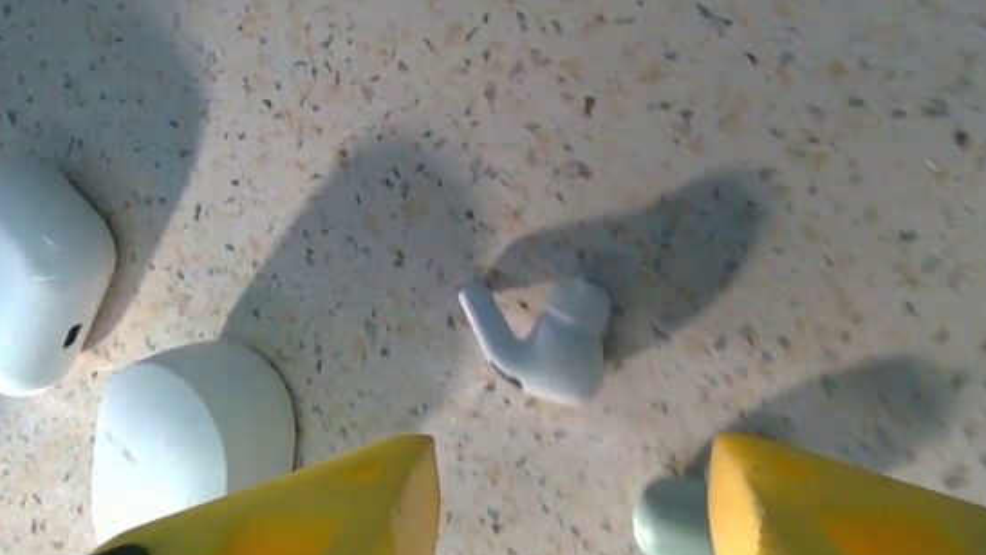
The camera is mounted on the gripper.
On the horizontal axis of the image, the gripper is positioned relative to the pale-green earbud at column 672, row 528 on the left.
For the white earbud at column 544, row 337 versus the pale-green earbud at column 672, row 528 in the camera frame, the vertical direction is up.
